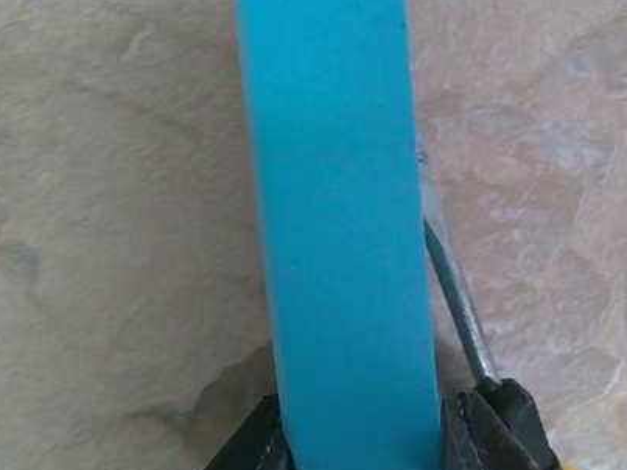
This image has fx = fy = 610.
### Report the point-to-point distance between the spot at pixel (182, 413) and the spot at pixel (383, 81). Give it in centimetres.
5.8 centimetres

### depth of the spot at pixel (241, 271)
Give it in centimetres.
9.5 centimetres

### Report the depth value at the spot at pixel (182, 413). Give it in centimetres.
9.5 centimetres

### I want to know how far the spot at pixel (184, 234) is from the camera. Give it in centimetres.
9.2 centimetres

